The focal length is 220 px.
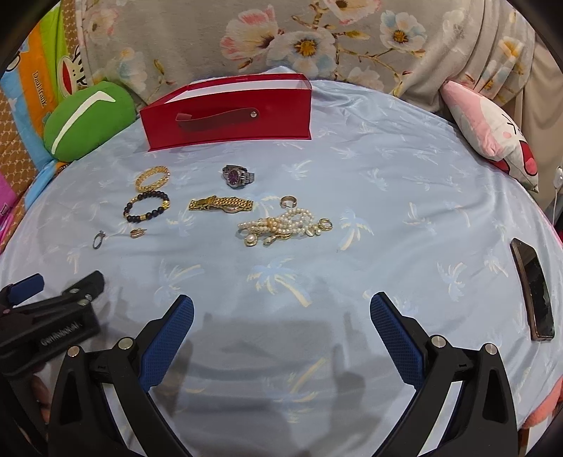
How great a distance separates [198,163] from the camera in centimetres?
30.5

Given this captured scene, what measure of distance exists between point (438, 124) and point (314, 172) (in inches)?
21.73

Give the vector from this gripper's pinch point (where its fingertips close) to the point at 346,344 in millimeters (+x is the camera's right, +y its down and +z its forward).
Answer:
(43, 39, 6)

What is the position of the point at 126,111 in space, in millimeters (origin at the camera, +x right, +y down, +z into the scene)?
(-520, -415, 498)

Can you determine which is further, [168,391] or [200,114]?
[200,114]

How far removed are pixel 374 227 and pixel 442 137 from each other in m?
0.496

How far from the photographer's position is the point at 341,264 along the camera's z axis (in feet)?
0.597

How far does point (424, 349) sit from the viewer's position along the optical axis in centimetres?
6.1

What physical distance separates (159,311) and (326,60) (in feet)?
2.472

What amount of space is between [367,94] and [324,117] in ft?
0.708

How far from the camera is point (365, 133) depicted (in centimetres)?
37.2

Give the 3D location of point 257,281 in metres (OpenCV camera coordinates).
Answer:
(-0.021, 0.036, 0.172)

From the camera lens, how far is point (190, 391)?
0.362 ft

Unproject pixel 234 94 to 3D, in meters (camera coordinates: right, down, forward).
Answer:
(-0.078, -0.229, 0.292)

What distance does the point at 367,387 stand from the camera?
0.368ft

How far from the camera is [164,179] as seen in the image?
27.3 cm

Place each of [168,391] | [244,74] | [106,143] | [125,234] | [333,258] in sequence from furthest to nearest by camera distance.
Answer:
1. [244,74]
2. [106,143]
3. [125,234]
4. [333,258]
5. [168,391]

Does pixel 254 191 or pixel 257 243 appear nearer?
pixel 257 243

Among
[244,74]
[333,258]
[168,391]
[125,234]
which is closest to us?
[168,391]

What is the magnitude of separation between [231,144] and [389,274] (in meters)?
0.316

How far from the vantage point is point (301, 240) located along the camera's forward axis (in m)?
0.201

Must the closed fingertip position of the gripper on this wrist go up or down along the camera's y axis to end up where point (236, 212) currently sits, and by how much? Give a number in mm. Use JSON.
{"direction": "up", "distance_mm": 62}

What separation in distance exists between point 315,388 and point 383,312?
0.232ft

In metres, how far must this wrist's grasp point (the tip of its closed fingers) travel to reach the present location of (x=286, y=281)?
0.043

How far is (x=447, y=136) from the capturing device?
0.450 metres

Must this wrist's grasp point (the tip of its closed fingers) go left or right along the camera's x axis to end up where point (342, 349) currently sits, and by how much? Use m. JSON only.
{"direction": "right", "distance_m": 0.040}

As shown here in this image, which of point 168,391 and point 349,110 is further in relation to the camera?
point 349,110
